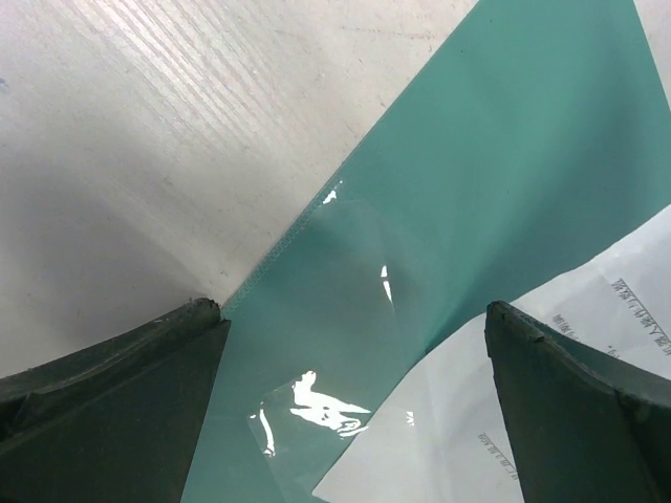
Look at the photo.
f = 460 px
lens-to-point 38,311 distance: 0.133 metres
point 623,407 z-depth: 0.066 metres
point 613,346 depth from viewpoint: 0.169 metres
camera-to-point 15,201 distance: 0.123 metres
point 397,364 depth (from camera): 0.199 metres
